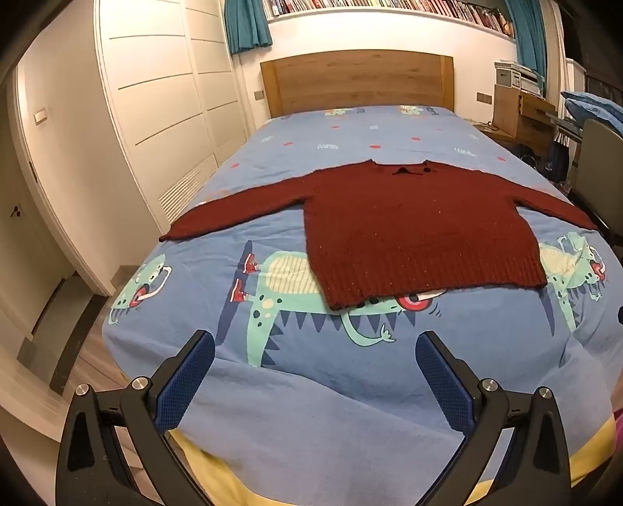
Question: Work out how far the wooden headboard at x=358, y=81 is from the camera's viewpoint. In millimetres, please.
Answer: 1409

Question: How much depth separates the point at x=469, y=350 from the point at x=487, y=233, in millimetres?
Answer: 116

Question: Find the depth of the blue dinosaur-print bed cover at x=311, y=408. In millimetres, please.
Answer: 228

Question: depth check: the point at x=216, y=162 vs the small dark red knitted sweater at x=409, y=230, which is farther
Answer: point at x=216, y=162

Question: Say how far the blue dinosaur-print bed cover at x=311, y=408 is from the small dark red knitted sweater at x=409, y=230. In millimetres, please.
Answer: 323

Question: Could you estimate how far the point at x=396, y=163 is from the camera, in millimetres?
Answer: 658

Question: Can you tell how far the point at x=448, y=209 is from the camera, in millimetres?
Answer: 424

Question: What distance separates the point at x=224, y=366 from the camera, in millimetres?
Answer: 282

